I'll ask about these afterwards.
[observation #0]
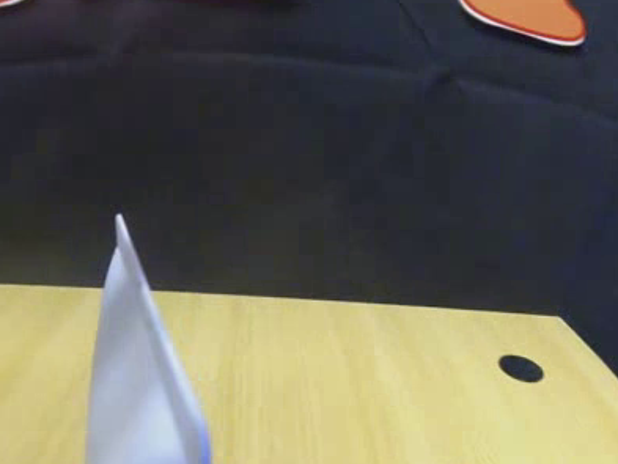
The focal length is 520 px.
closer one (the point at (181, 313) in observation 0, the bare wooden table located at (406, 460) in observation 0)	the bare wooden table located at (406, 460) in observation 0
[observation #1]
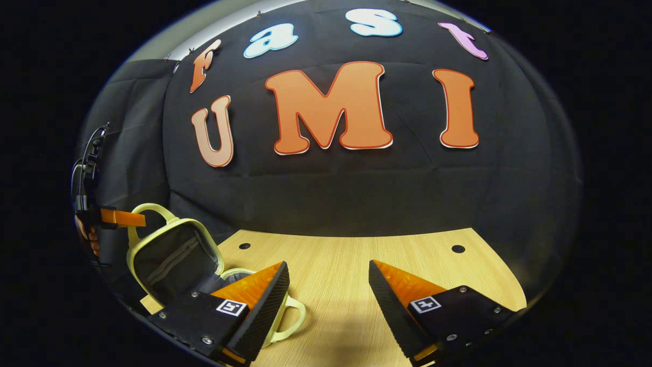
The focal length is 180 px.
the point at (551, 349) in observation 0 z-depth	22.4 in
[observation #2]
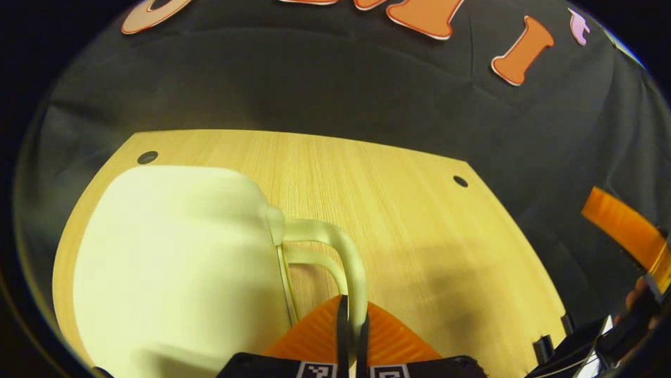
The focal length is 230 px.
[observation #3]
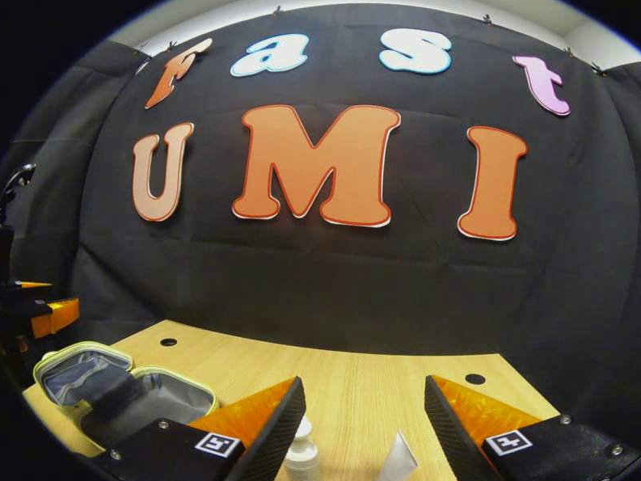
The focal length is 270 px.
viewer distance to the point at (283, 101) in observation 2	19.7 in
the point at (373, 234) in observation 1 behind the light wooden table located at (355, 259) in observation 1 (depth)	3.8 in
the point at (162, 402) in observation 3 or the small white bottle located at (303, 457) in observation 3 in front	the small white bottle located at (303, 457) in observation 3
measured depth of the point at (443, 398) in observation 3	3.8 in
